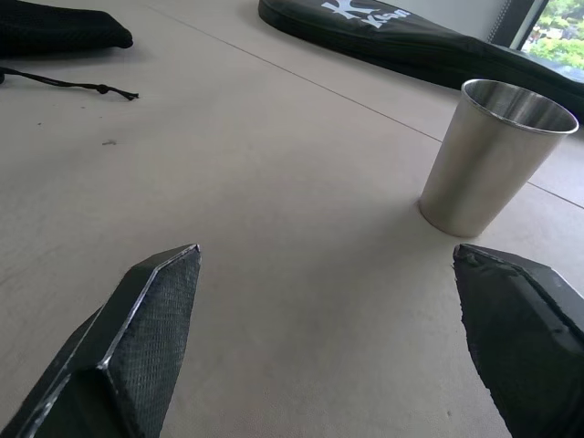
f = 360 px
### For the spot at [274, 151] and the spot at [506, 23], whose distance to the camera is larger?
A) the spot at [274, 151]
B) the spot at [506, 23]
B)

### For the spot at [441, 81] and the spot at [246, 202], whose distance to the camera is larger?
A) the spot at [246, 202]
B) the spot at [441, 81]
B)

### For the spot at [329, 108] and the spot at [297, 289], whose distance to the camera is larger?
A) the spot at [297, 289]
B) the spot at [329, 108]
B)

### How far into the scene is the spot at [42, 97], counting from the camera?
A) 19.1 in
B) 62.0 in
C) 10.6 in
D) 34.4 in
C)

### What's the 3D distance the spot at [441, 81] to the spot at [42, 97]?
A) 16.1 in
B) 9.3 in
A)

